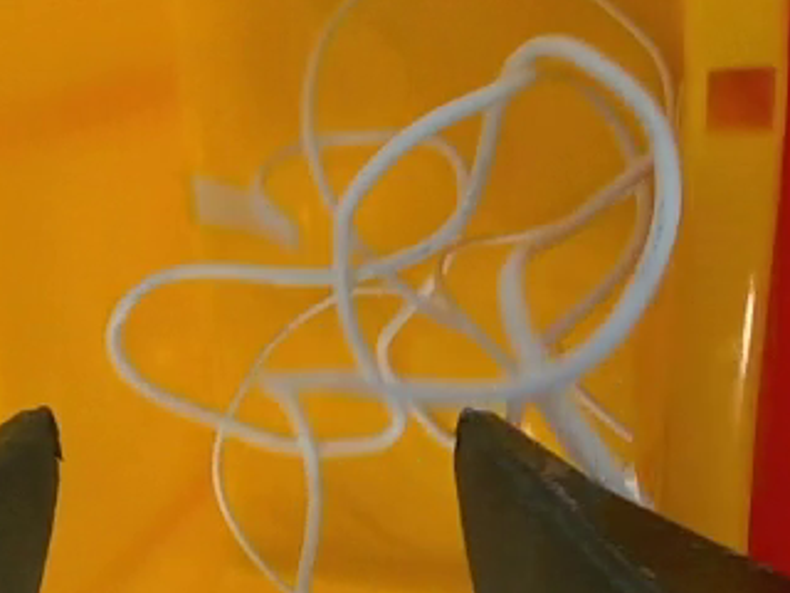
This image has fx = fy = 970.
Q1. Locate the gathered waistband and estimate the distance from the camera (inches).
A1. Not in this picture.

Q2. Find the yellow bin and give the pixel.
A2. (25,203)

